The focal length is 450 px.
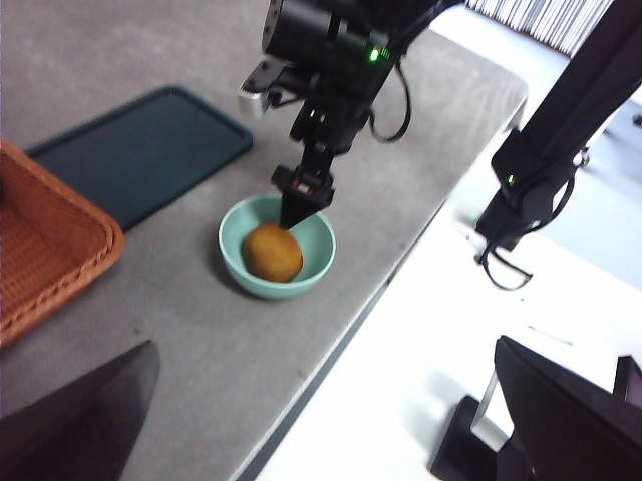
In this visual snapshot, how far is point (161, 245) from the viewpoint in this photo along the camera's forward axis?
493 millimetres

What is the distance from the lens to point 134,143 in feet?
1.897

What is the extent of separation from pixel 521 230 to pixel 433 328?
0.568ft

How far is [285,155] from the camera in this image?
635 mm

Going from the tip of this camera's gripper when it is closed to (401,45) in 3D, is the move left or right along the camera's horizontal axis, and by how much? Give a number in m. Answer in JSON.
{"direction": "right", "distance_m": 0.059}

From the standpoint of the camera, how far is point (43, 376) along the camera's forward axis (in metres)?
0.382

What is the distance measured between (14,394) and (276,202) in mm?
293

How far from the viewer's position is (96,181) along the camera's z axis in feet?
1.722

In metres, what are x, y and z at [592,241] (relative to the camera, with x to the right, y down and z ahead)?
(1.068, 0.000, 1.857)

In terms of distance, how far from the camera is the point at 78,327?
41.5cm

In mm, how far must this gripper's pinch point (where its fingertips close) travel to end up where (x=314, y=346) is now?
342

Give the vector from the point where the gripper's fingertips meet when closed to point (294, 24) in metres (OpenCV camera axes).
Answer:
(-0.027, -0.192, 0.219)

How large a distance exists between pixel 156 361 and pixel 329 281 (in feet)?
1.287

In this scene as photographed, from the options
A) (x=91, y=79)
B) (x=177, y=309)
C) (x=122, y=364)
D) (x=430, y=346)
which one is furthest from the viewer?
(x=91, y=79)

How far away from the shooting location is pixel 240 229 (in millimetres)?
497

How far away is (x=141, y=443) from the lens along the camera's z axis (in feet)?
1.203

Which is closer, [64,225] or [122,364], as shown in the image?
[122,364]

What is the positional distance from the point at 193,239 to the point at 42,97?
12.09 inches

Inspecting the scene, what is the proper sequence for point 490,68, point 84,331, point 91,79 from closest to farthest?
point 84,331, point 91,79, point 490,68

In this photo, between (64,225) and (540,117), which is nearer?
(64,225)

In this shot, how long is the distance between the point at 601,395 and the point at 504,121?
2.712 feet

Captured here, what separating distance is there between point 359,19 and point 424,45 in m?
0.665

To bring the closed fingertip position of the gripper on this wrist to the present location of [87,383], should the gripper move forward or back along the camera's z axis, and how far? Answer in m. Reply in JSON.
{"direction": "back", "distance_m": 0.026}

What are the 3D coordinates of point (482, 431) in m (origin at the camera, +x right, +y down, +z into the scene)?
(0.107, 0.134, 0.321)

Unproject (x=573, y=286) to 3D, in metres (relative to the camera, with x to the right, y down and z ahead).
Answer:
(0.314, 0.058, 0.588)

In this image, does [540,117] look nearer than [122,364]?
No

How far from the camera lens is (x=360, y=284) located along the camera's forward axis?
52.0 cm
